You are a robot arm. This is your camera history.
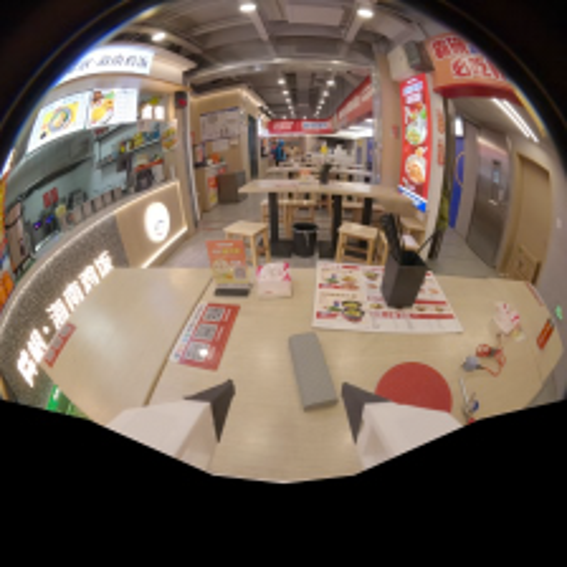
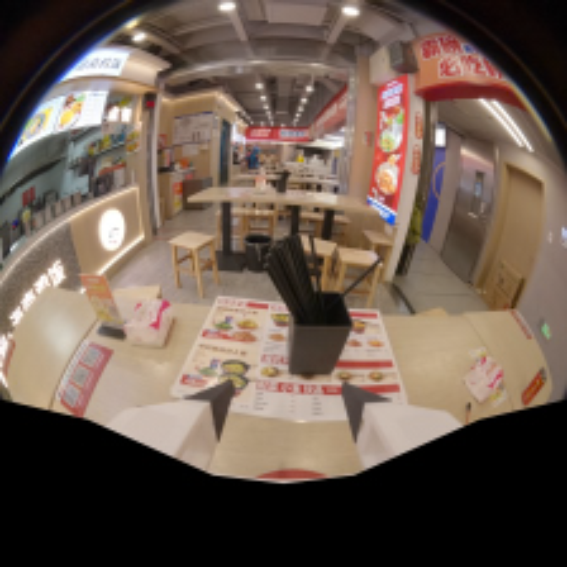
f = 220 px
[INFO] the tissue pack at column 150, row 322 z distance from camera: 38 centimetres
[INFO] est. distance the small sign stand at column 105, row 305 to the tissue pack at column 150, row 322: 14 centimetres
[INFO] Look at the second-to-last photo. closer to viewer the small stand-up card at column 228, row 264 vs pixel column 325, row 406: pixel column 325, row 406
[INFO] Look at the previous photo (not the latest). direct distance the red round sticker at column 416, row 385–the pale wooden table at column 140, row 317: 69 centimetres
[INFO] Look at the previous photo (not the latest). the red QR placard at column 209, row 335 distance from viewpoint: 48 centimetres
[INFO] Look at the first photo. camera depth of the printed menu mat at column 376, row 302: 55 centimetres
